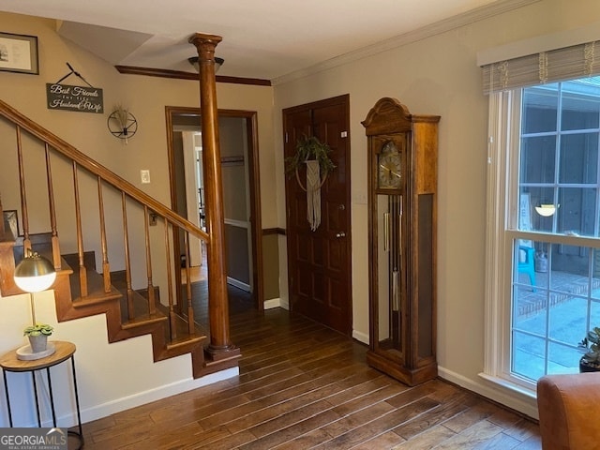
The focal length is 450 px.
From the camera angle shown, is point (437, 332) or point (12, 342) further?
point (437, 332)

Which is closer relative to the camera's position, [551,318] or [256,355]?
[551,318]

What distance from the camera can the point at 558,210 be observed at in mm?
2414

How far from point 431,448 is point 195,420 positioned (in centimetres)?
134

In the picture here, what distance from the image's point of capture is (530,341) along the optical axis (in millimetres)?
2611

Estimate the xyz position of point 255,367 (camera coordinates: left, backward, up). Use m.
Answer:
(0.33, -3.32, -1.06)

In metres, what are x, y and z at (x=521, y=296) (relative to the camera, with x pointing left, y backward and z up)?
(-1.30, -2.62, -0.42)

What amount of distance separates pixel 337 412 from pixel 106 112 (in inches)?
115

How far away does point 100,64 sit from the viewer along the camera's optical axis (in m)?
3.62

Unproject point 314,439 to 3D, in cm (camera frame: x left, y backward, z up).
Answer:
(-8, -242, -116)

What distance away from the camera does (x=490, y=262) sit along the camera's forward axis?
269 cm

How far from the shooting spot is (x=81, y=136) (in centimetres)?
359

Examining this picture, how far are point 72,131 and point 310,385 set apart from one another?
2.67 metres

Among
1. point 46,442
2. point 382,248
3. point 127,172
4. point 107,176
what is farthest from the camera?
point 127,172

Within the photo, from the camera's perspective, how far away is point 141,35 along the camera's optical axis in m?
2.94

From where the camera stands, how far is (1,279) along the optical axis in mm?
2359

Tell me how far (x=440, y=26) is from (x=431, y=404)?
7.70 ft

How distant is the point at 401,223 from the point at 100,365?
2058mm

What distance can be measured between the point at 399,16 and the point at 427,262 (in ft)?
5.08

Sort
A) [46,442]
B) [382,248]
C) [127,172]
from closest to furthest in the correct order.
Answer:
[46,442] < [382,248] < [127,172]

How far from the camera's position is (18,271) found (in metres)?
2.16

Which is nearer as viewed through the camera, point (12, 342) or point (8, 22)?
point (12, 342)

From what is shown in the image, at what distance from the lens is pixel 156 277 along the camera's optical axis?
400cm
